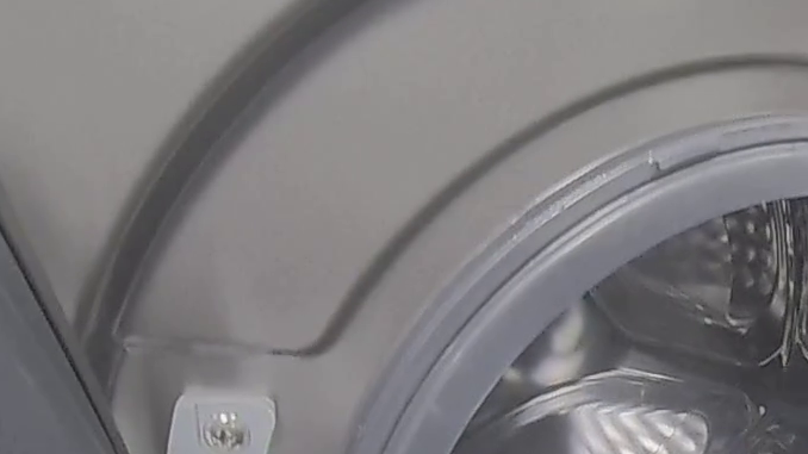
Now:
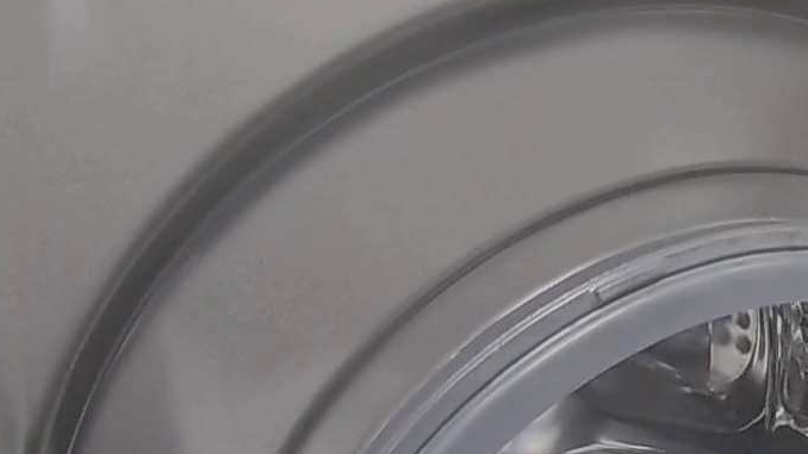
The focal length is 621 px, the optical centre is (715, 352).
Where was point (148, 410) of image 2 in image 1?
[211, 260]
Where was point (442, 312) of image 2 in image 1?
[507, 176]
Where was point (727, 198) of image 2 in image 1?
[777, 88]
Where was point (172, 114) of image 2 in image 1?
out of view
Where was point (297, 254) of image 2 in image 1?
[370, 109]
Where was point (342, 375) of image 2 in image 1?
[406, 233]
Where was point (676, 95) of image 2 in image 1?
out of view
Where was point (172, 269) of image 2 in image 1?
[247, 116]
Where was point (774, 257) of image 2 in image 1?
out of view
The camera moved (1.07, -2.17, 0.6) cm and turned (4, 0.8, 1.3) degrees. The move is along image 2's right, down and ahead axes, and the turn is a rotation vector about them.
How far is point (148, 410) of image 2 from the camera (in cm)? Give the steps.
Match in image 1: (211, 260)
Lens distortion: too large to triangulate
Estimated depth: about 10.2 cm
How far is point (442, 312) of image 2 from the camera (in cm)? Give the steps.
Match in image 1: (507, 176)
Lens distortion: too large to triangulate
Estimated depth: about 13.5 cm
